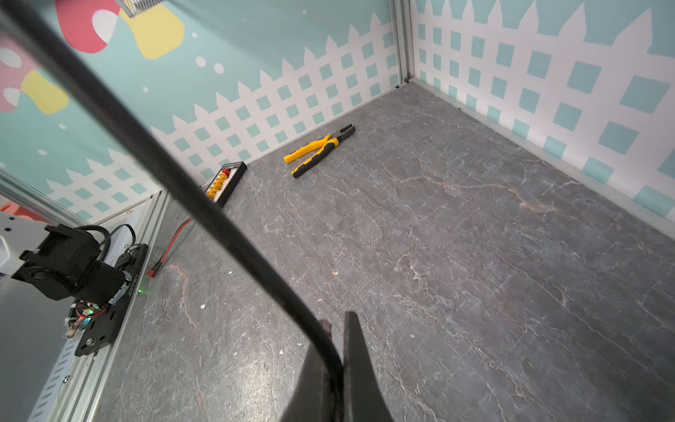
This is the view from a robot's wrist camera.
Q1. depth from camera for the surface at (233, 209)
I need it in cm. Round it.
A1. roughly 51 centimeters

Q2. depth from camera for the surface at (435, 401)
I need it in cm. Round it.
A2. roughly 22 centimeters

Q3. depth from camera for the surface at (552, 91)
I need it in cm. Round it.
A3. roughly 33 centimeters

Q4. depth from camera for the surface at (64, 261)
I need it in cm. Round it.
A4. roughly 36 centimeters

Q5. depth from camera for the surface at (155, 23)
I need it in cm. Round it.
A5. roughly 47 centimeters

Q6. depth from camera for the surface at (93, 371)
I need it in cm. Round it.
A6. roughly 37 centimeters

